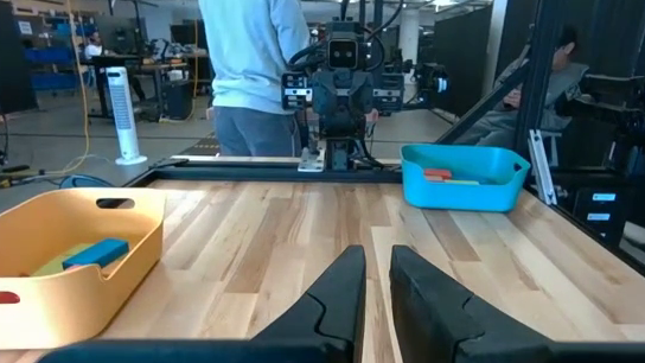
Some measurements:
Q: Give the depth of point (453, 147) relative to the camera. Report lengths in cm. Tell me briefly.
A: The camera is separated from point (453, 147) by 71 centimeters.
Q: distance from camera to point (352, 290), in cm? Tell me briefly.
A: The camera sees point (352, 290) at a depth of 8 centimeters.
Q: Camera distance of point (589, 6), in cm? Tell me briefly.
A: The distance from the camera to point (589, 6) is 263 centimeters.
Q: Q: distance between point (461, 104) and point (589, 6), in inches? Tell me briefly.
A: The real-world distance between point (461, 104) and point (589, 6) is approximately 64 inches.
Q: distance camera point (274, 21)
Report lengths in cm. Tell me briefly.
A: In this image, the depth of point (274, 21) is roughly 112 centimeters.
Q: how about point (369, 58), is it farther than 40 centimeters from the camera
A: yes
